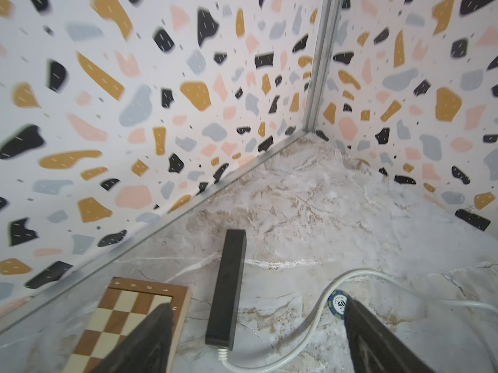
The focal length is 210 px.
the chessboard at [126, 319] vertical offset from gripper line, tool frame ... down: 187mm
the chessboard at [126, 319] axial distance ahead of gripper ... 122mm
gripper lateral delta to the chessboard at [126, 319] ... left: 183mm
